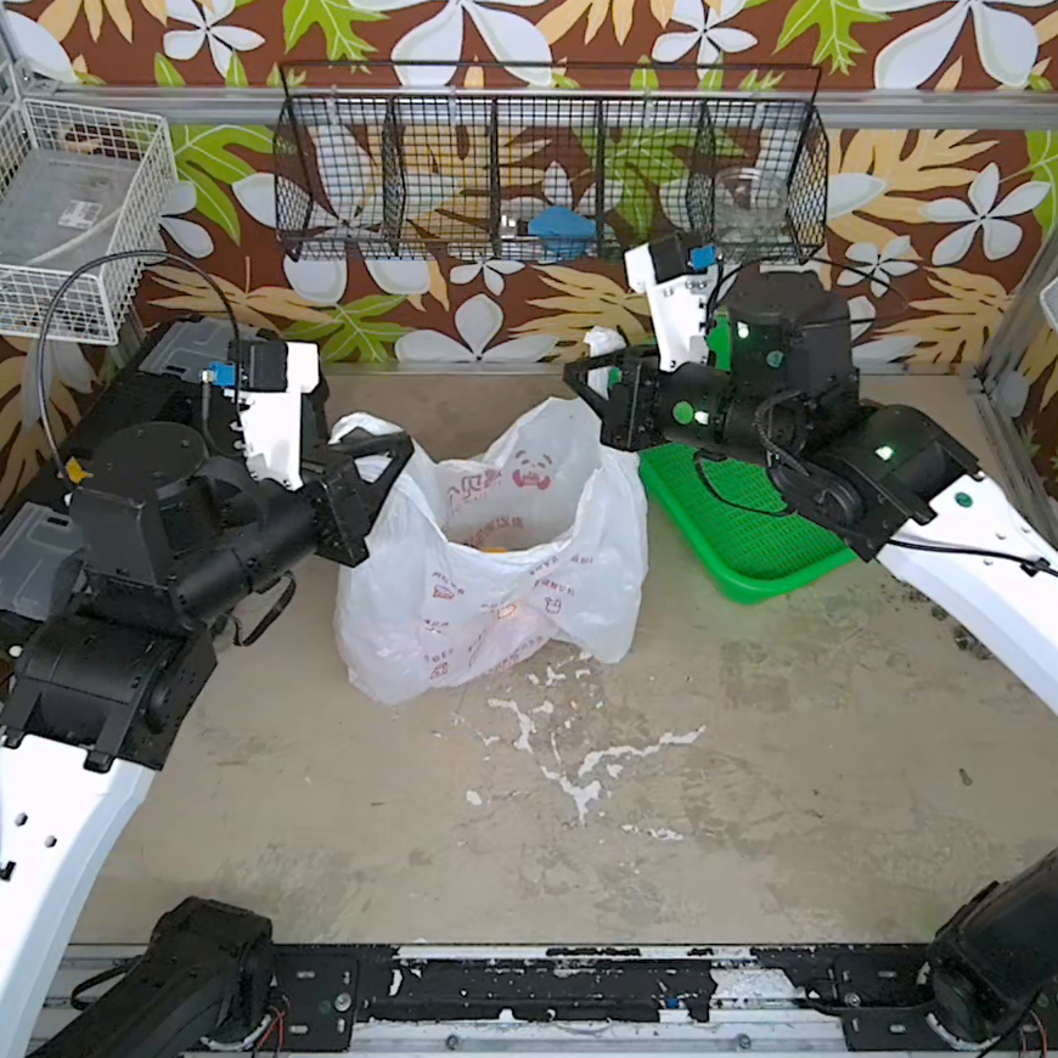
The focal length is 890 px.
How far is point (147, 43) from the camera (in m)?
0.912
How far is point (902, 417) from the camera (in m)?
0.528
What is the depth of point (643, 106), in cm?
93.4
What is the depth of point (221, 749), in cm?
90.2
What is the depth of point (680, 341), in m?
0.619
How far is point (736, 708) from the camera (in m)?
0.928
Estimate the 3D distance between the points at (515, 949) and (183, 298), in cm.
87.3
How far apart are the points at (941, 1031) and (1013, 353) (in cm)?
86.6
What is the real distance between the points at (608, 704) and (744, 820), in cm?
17.0
